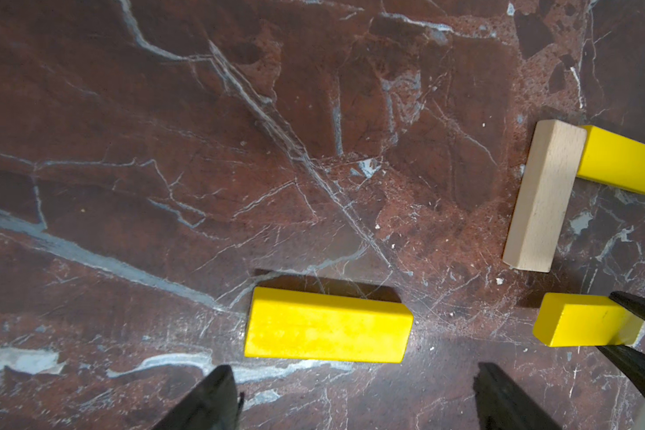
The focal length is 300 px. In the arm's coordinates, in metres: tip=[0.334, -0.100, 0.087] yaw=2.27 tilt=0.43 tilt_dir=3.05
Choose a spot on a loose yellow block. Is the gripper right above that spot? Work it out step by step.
Loose yellow block: pixel (325, 330)
Going straight down, the gripper lands at: (315, 287)
Gap right in the image ≈ 0.003 m
Gap up in the image ≈ -0.018 m
Image right, in the arm's axes = (cos(yaw), sin(yaw)) = (cos(2.27), sin(2.27)) = (-0.644, 0.765)
Image up, in the arm's axes = (-sin(yaw), cos(yaw)) = (-0.765, -0.644)
Move = gap right × image right + gap up × image up = 0.003 × (-0.644, 0.765) + (-0.018) × (-0.765, -0.644) = (0.012, 0.014) m
Target = tip + move = (0.334, -0.100) + (0.012, 0.014) = (0.346, -0.086) m
Distance to move = √(0.012² + 0.014²) = 0.018 m
Lined up (within 0.02 m)? 0.018 < 0.02, so yes
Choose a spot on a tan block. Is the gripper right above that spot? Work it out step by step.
Tan block: pixel (539, 195)
Going straight down, the gripper lands at: (315, 287)
Gap right in the image ≈ 0.140 m
Gap up in the image ≈ 0.044 m
Image right, in the arm's axes = (cos(yaw), sin(yaw)) = (cos(2.27), sin(2.27)) = (-0.644, 0.765)
Image up, in the arm's axes = (-sin(yaw), cos(yaw)) = (-0.765, -0.644)
Move = gap right × image right + gap up × image up = 0.140 × (-0.644, 0.765) + 0.044 × (-0.765, -0.644) = (-0.124, 0.079) m
Target = tip + move = (0.334, -0.100) + (-0.124, 0.079) = (0.210, -0.021) m
Distance to move = √((-0.124)² + 0.079²) = 0.147 m
Lined up (within 0.02 m)? 0.147 ≥ 0.02, so no
